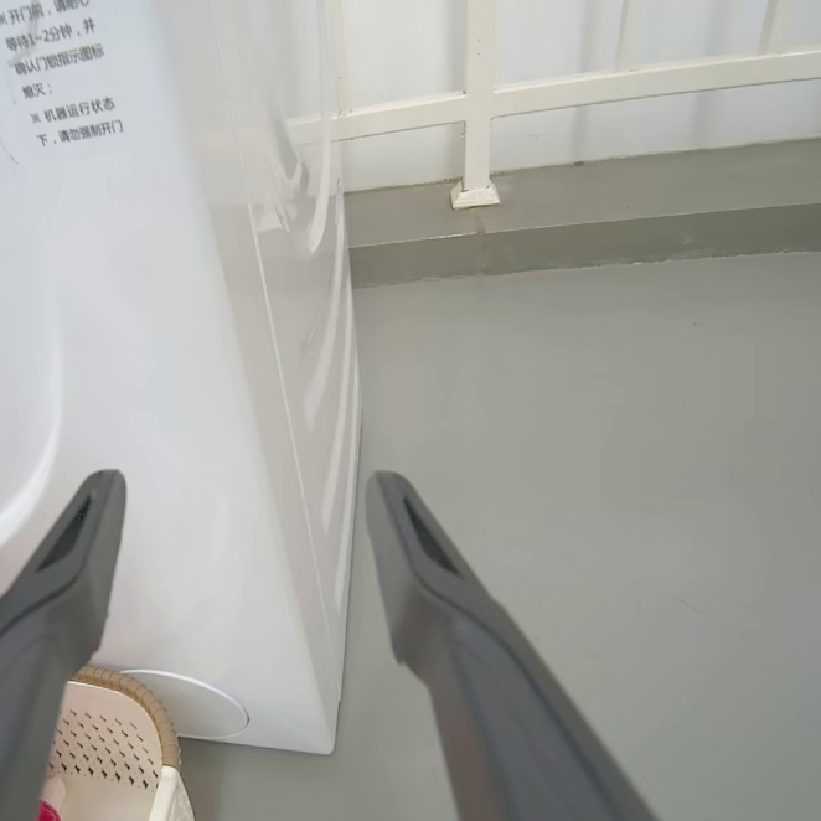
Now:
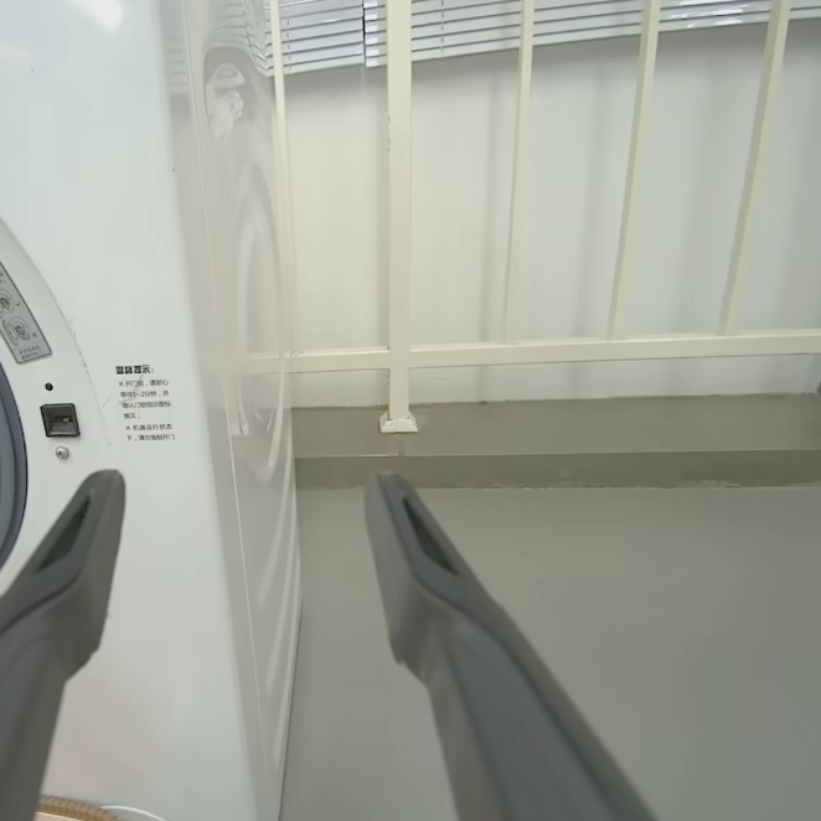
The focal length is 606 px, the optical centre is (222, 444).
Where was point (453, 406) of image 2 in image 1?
[542, 170]
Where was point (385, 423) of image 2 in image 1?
[458, 196]
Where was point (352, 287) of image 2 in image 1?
[414, 12]
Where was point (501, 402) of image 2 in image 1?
[604, 159]
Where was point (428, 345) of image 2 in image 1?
[514, 86]
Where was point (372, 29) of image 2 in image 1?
out of view
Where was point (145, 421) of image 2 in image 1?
[64, 97]
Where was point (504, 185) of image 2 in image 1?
out of view
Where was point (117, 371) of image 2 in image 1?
out of view
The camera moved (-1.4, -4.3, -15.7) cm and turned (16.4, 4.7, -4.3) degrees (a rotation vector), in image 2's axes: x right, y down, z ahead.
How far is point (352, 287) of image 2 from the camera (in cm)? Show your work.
In image 1: (414, 12)
Lens distortion: too large to triangulate
Estimated depth ≈ 136.1 cm
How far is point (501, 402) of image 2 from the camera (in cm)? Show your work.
In image 1: (604, 159)
Lens distortion: too large to triangulate
Estimated depth ≈ 145.6 cm
